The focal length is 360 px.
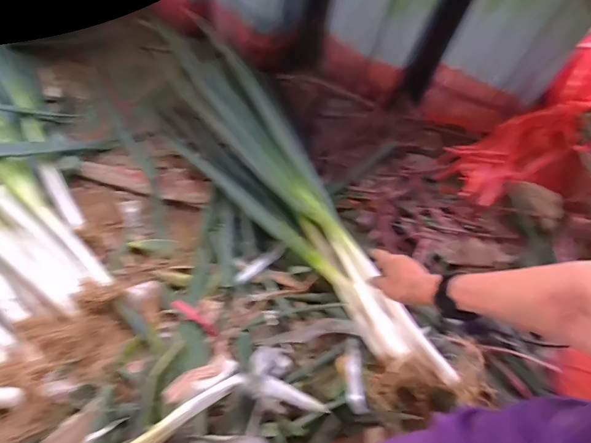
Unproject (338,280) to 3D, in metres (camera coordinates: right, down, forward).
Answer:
(0.086, 0.119, 0.719)

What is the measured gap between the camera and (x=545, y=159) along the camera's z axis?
0.917m

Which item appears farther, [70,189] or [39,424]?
[70,189]

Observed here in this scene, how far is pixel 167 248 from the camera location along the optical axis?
0.786 meters

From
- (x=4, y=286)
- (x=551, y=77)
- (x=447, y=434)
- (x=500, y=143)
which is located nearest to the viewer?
(x=447, y=434)

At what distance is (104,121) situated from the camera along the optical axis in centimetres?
96.2

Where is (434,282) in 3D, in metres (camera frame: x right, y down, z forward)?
(0.193, 0.085, 0.493)

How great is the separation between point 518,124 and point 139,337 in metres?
1.002

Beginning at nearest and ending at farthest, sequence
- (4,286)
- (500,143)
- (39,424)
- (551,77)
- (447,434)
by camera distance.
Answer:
(447,434), (39,424), (4,286), (551,77), (500,143)

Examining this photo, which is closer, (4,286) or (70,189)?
(4,286)

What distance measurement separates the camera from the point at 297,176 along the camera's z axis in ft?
2.472

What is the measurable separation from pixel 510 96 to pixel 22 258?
113.6cm

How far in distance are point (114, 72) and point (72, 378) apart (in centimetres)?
87.8

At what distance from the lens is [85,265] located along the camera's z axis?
720 mm

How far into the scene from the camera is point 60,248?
0.726m

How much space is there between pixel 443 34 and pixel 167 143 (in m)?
0.718

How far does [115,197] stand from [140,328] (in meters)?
0.327

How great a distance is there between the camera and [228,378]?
61.4 centimetres

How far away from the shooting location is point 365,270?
2.325 ft

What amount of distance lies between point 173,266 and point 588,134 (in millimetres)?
998

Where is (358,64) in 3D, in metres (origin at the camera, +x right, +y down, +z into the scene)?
(0.168, -0.420, 0.947)

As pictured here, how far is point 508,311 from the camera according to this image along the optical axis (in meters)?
0.403

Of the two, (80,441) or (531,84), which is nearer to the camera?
(80,441)
